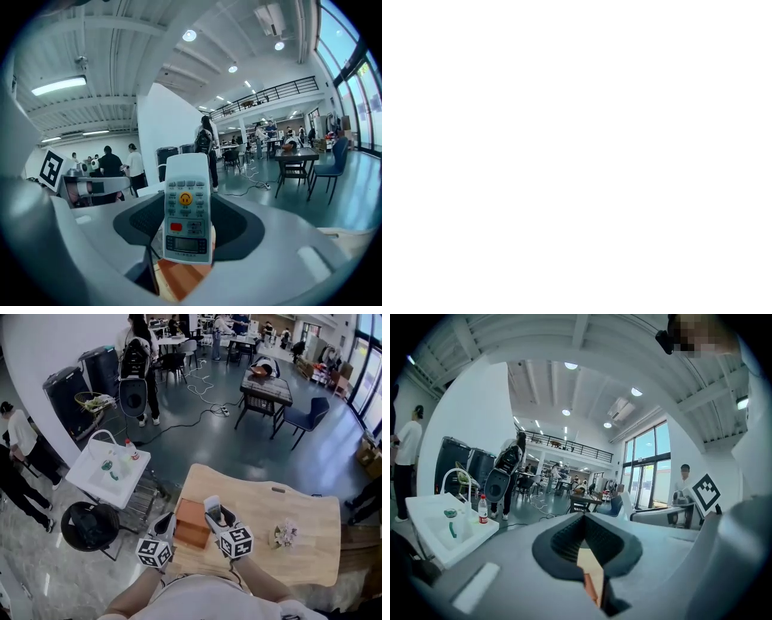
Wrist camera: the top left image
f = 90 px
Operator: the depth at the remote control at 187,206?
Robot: 0.08 m
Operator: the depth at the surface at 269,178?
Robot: 1.51 m
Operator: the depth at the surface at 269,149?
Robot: 3.07 m
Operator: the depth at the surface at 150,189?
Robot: 1.10 m
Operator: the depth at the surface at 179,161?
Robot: 0.11 m
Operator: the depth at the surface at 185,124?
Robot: 3.19 m
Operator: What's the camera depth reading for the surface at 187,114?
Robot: 3.39 m
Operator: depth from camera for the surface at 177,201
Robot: 0.09 m
